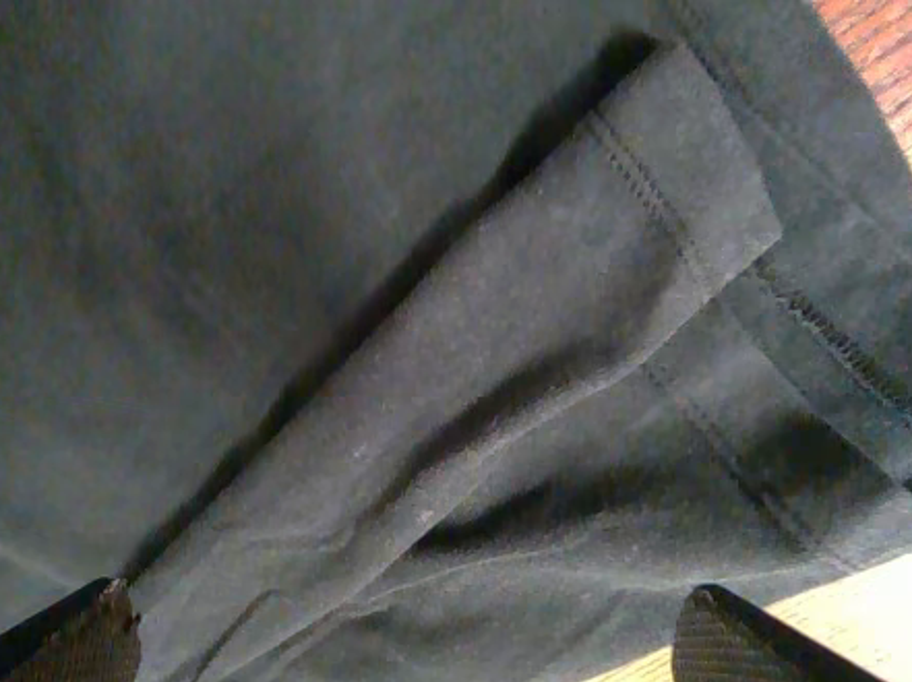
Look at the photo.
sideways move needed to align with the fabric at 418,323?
Right 0.003 m.
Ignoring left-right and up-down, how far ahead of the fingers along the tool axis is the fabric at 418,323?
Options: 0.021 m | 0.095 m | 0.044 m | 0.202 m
0.095 m
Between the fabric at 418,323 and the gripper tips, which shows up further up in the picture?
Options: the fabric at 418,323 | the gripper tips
the fabric at 418,323
